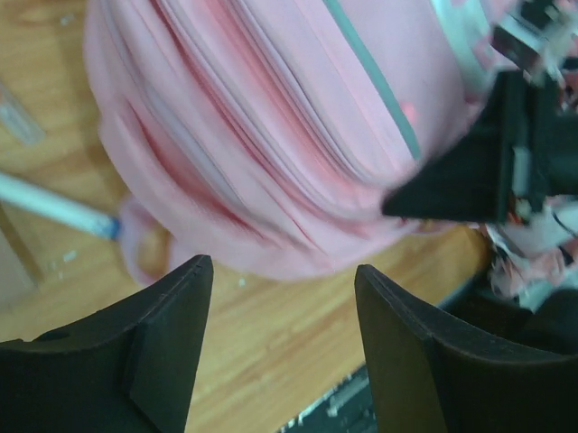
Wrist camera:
Guess how far pixel (565, 236) is from the lens. Roughly is fine.
43 centimetres.

pixel (332, 345) vs the slim blue-and-white pen at (3, 184), which is further away
Pixel (332, 345).

distance from camera to pixel (417, 340)? Roughly is fine.
8 centimetres.

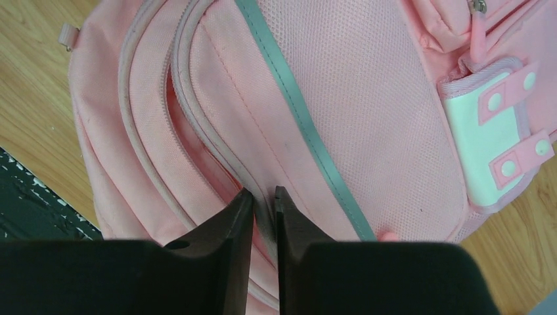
Guess how far pixel (523, 287) is from the lens. Roughly is fine.
42 centimetres.

the bag at (368, 98) vs pixel (394, 218), which is further away
Pixel (394, 218).

distance from camera to pixel (261, 233)? Roughly is fine.
15 centimetres.

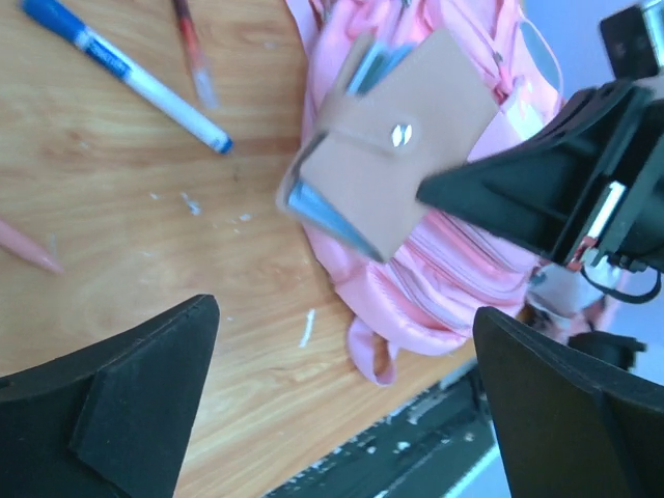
Guess how far the wallet at (385, 157) is from the lens. Roughly is fine.
23 centimetres.

pixel (630, 317) vs pixel (472, 239), which is further away
Pixel (630, 317).

distance from camera to pixel (220, 158)? Roughly is fine.
34 centimetres.

